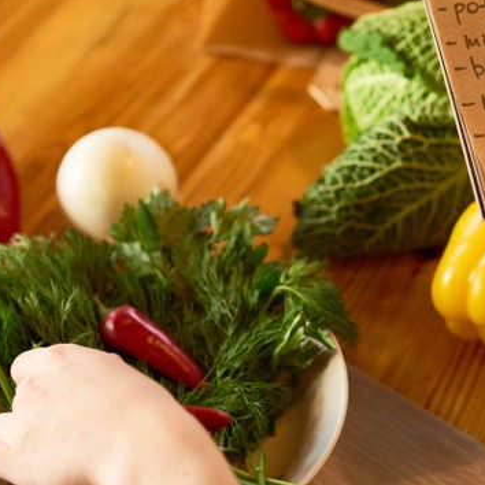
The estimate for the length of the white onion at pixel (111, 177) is seven centimetres.
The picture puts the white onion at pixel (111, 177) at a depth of eighty-two centimetres.
